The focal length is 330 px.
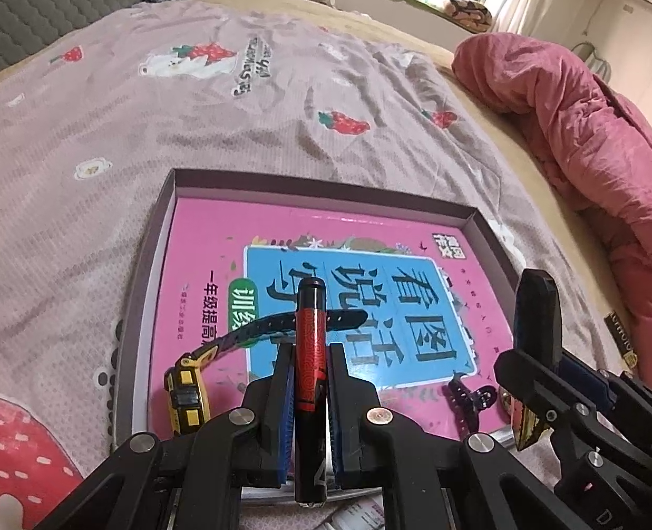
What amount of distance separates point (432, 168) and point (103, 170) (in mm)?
389

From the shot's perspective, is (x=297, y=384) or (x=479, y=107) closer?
(x=297, y=384)

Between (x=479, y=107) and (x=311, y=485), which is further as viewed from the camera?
(x=479, y=107)

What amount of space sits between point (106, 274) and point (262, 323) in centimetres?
11.6

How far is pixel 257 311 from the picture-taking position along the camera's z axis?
0.680 ft

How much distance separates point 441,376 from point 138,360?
197 mm

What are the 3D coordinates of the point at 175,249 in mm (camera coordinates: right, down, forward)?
(-108, -11, 216)

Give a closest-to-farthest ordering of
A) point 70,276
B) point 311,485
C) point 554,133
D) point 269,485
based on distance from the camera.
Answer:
point 269,485 → point 311,485 → point 70,276 → point 554,133

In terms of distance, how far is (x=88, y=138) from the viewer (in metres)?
0.250

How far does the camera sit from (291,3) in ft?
3.422

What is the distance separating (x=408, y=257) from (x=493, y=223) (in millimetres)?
177

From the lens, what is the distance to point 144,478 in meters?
0.051

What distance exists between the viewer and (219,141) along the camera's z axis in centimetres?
30.7

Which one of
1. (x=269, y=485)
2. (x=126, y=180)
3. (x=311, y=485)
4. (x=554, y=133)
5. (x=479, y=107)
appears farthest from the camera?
(x=479, y=107)

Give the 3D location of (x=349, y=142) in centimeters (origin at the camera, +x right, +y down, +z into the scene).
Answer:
(3.0, -15.0, 37.9)

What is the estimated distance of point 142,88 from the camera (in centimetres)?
33.0

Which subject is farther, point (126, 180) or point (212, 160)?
point (212, 160)

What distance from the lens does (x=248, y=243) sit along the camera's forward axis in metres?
0.241

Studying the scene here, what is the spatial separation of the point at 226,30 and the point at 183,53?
170 mm

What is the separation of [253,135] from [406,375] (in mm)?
279

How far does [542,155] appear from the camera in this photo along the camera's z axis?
0.675m

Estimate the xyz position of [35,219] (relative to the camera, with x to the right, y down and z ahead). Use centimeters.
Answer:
(-23.0, -3.7, 17.9)

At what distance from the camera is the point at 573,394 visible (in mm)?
95
